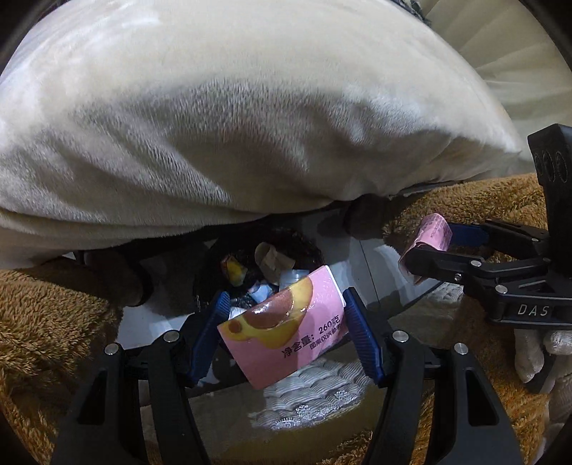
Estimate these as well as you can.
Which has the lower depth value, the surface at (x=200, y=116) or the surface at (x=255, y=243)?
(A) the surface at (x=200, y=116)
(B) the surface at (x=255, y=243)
(A) the surface at (x=200, y=116)
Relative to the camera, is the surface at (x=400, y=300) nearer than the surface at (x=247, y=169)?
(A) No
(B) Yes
(A) No
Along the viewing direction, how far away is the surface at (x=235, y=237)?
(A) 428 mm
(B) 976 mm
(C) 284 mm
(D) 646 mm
(A) 428 mm
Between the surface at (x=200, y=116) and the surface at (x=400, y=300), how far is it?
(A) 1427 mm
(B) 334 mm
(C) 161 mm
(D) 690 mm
(D) 690 mm
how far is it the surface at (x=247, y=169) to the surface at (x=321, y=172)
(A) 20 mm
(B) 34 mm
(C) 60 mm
(C) 60 mm
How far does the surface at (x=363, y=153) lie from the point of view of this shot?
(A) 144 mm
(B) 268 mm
(A) 144 mm
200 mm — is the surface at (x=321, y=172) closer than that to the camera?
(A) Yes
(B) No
(A) Yes
